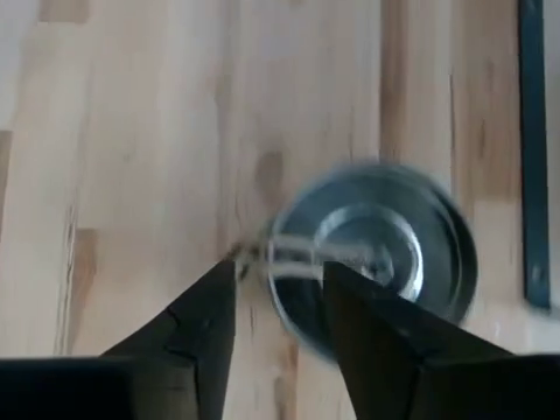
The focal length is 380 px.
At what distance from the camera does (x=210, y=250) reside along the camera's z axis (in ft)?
0.712

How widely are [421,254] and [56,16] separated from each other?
0.262 meters

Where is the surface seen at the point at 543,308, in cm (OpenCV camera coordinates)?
(15.2, 5.8, 23.0)

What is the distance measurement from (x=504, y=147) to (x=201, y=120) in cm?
18.5

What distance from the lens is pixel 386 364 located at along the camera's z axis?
6.9 cm

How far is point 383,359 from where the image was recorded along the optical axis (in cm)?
7.1

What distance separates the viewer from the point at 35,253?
0.208m

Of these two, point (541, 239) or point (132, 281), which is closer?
point (132, 281)

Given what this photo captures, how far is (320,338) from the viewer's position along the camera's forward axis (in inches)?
8.40

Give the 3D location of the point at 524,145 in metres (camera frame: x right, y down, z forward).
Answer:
(0.147, -0.039, 0.239)

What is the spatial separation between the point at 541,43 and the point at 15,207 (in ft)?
1.105

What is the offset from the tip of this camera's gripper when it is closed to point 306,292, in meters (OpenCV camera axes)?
(0.013, 0.027, 0.104)

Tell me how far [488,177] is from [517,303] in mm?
75

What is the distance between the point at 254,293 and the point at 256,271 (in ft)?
0.042

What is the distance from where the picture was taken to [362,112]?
234 millimetres

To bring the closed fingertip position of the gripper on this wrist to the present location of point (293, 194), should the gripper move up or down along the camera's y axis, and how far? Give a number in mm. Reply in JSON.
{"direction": "up", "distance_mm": 28}

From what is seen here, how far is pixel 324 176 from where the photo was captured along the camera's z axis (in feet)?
0.726

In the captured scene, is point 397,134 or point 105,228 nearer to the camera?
point 105,228

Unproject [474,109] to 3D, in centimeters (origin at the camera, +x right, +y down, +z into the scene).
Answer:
(11.8, -6.2, 23.9)

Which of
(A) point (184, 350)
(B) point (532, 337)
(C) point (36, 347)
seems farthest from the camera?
(B) point (532, 337)

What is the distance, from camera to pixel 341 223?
21.1cm

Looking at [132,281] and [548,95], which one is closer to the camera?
[132,281]

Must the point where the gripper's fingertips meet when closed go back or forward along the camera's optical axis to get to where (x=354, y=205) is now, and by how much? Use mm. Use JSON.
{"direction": "forward", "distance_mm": 101}

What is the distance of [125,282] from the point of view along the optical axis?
21.1 cm

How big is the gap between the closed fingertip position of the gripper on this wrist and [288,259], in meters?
0.104

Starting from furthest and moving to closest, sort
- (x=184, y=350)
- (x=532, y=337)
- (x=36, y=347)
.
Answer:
(x=532, y=337) → (x=36, y=347) → (x=184, y=350)

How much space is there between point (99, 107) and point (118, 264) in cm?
9.5
